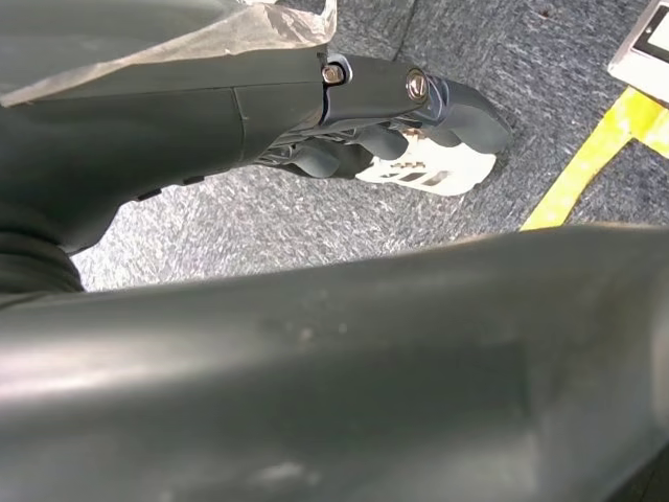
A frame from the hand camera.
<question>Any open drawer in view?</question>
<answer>No</answer>
<question>Give the 3D distance separating the point at (595, 112) and the carpet near (274, 221). A rough figure will do.</question>
<answer>Approx. 62 cm</answer>
